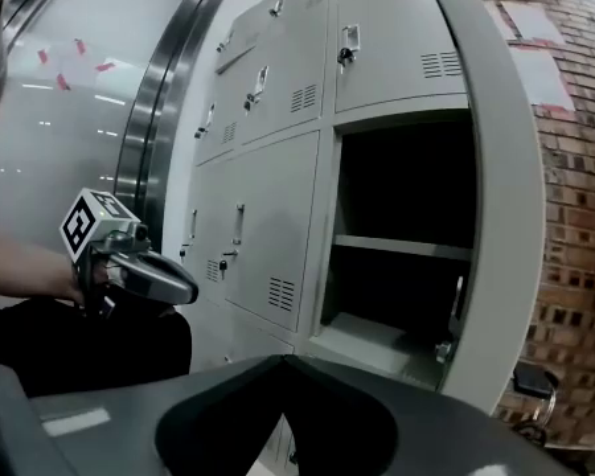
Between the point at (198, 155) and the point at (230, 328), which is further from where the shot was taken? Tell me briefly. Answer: The point at (198, 155), by depth.
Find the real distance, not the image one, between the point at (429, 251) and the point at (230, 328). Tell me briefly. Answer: Roughly 0.518 meters.
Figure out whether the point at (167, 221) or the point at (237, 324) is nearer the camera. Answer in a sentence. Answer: It looks like the point at (237, 324) is nearer.
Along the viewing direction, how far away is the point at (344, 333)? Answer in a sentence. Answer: The point at (344, 333) sits about 0.390 meters away.
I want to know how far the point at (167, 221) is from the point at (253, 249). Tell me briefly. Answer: approx 0.468 meters
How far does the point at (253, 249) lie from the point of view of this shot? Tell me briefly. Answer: Estimated at 0.478 meters.
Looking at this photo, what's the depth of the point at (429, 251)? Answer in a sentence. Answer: The camera is 0.300 meters from the point at (429, 251).
